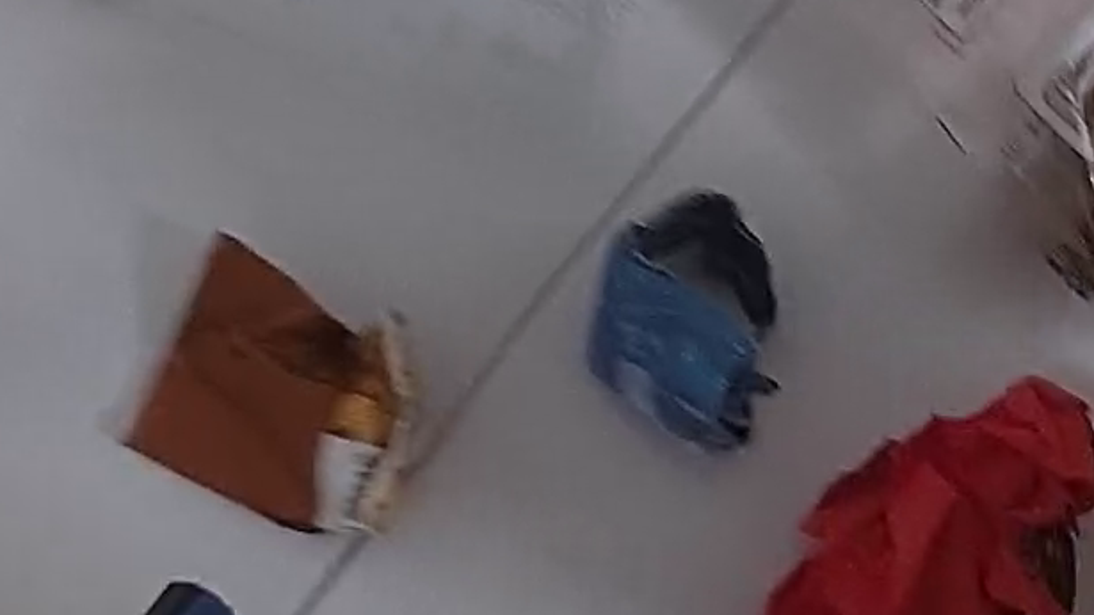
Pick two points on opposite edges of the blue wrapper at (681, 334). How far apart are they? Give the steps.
Real size ≈ 4.9 cm
Opposite edges: (677, 438), (687, 195)
Size in the image = √((687 − 677)² + (438 − 195)²) = 243 px
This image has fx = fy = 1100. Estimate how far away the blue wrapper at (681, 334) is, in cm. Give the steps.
Depth = focal length × real size ÷ size in the image = 1100 × 4.9 ÷ 243 = 22.2 cm
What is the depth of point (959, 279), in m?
0.247
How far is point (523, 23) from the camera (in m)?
0.266
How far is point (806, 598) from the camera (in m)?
0.187
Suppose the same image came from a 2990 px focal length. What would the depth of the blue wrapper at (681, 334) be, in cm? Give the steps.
Depth = focal length × real size ÷ size in the image = 2990 × 4.9 ÷ 243 = 60.3 cm
